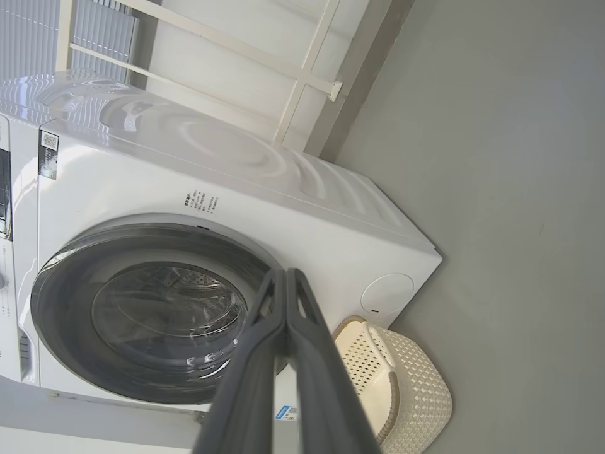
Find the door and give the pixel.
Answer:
(150,316)

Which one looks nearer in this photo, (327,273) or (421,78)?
(327,273)

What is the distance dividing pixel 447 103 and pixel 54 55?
125.0cm

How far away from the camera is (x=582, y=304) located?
1.281 ft

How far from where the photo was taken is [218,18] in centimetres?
102.4

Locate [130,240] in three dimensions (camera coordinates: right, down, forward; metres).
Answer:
(-0.243, 0.019, 0.418)

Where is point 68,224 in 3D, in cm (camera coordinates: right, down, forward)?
(-34.7, -0.4, 42.6)

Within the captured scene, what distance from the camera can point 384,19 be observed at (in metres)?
1.023

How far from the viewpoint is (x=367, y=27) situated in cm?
108.4

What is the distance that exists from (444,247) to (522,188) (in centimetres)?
17.1

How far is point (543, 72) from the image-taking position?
52.3 cm

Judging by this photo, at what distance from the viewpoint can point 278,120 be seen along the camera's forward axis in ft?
4.044

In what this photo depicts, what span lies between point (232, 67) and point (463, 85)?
77.9 centimetres

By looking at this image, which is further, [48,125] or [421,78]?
[421,78]

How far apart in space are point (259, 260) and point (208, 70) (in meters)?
0.924

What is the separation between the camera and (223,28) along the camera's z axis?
3.426ft

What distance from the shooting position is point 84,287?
0.491 m

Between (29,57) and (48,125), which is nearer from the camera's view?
(48,125)
